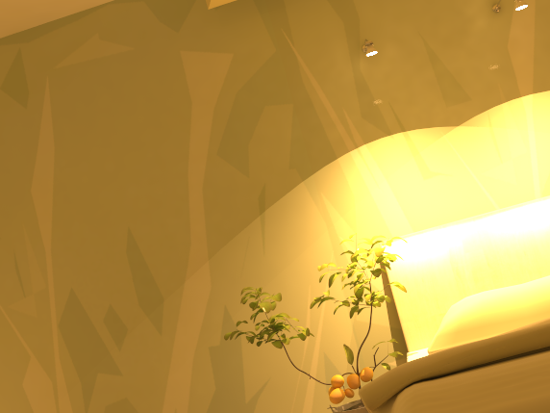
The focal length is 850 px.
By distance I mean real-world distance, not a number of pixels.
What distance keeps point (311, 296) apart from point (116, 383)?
1.05 m

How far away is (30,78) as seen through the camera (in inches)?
170

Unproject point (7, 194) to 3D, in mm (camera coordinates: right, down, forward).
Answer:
(-1352, -58, 4287)

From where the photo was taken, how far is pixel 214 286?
13.5 ft

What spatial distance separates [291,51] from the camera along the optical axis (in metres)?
4.13

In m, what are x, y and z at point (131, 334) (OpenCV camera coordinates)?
(-0.71, 0.63, 4.14)

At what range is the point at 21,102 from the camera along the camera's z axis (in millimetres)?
4311

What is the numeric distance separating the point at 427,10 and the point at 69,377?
2.47m

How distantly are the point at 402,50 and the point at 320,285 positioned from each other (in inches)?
45.9

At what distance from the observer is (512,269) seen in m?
3.74

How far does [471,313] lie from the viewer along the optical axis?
329 centimetres

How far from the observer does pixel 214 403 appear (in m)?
4.06

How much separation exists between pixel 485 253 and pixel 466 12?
3.70ft

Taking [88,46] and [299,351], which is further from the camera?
[88,46]

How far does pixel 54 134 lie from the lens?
427 cm

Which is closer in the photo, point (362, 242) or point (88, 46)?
point (362, 242)

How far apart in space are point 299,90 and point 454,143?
2.52ft

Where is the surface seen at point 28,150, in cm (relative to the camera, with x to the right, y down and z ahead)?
(-124, -28, 429)

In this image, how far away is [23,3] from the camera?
4026mm

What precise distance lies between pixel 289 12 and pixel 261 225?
1029mm
